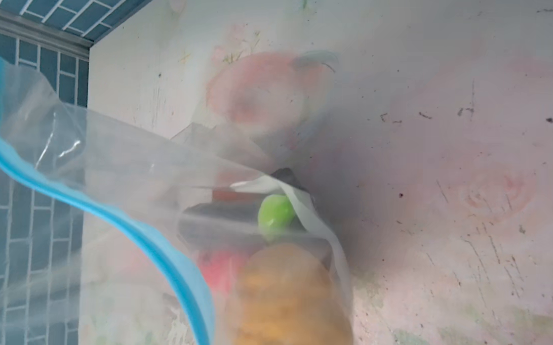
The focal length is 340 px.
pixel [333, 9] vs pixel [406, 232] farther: pixel [333, 9]
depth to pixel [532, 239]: 0.26 meters
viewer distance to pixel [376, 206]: 0.31 meters
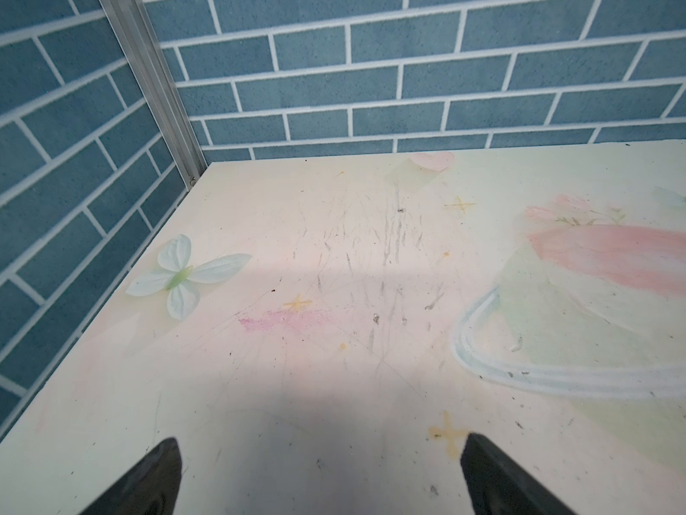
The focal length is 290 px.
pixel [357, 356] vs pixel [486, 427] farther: pixel [357, 356]
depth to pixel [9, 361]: 0.23 meters
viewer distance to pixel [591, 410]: 0.17 meters
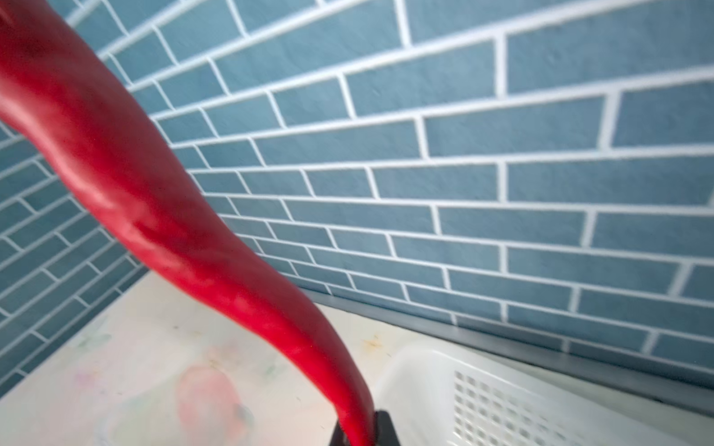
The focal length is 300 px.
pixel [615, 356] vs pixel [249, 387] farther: pixel [249, 387]
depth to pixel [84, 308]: 0.70 meters
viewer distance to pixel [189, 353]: 0.49 meters
